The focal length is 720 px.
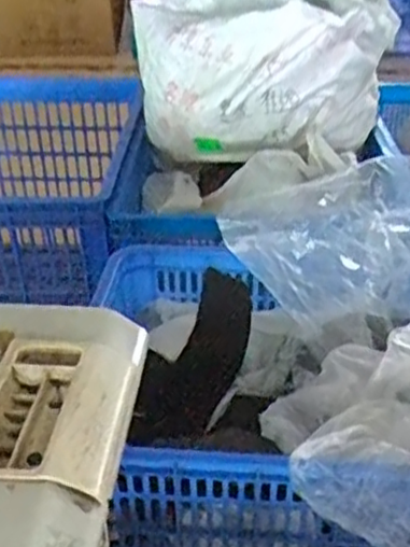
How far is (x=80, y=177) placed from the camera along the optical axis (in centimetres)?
204.0

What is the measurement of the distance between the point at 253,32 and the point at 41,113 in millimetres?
875

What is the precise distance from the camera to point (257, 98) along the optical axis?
4.620 ft

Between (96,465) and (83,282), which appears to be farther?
(83,282)

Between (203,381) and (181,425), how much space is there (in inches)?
2.66

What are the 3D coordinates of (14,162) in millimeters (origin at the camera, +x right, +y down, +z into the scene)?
(-535, -312, 2067)

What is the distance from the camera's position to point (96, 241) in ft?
4.52

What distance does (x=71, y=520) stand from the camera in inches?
17.89

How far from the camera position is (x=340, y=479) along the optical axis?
25.58 inches

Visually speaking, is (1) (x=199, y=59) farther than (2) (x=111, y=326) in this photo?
Yes

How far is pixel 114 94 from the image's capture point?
1.93 m

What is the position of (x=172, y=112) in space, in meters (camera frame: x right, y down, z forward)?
(-0.065, -0.326, 1.492)

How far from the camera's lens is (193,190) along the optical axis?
59.08 inches

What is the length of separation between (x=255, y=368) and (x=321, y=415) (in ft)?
0.75

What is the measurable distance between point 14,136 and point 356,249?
1.39 meters

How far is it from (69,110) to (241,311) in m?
1.19

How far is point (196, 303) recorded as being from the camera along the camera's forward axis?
102.4 cm

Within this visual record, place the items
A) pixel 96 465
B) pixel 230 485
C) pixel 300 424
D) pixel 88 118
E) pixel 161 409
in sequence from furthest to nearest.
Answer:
pixel 88 118 > pixel 161 409 > pixel 300 424 > pixel 230 485 > pixel 96 465

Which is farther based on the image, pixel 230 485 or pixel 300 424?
pixel 300 424

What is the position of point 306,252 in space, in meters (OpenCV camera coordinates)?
(0.133, -0.027, 0.951)

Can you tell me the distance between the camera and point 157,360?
37.97 inches

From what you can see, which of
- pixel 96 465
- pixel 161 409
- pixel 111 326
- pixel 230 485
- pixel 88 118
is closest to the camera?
pixel 96 465

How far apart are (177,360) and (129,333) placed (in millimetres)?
360
